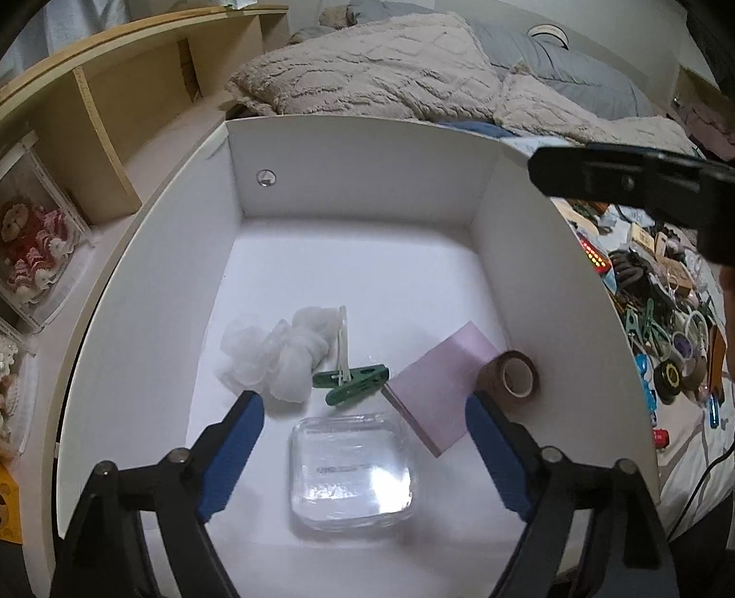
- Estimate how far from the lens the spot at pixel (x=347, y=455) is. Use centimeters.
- 17.3cm, roughly.
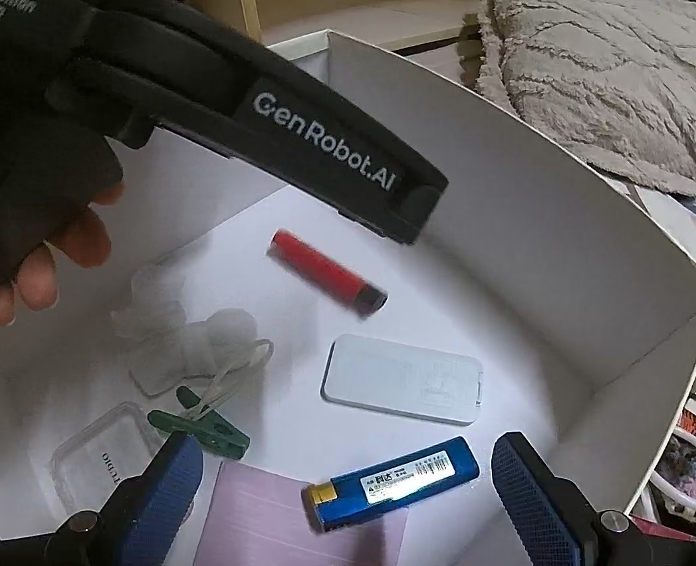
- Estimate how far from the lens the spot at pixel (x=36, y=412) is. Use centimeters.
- 19.8cm, roughly.
